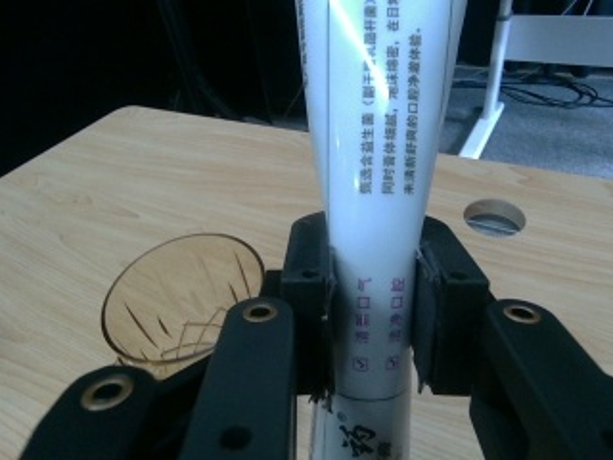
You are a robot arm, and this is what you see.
Q: Point to the cup, then give the depth in m.
A: (x=181, y=305), 0.241 m
Q: Do you see a white toothpaste tube anywhere?
A: yes
